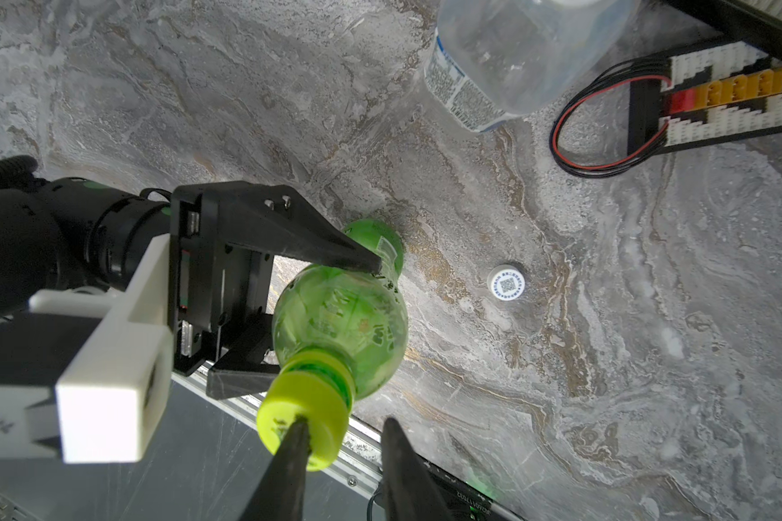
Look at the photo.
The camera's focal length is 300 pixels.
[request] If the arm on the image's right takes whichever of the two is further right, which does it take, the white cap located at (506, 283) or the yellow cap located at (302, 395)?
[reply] The white cap
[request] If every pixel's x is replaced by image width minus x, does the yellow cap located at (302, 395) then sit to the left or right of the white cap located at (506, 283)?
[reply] Right
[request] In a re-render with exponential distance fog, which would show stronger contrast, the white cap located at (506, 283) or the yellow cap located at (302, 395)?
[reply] The yellow cap
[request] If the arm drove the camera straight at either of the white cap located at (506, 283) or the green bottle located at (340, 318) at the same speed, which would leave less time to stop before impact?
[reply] The green bottle
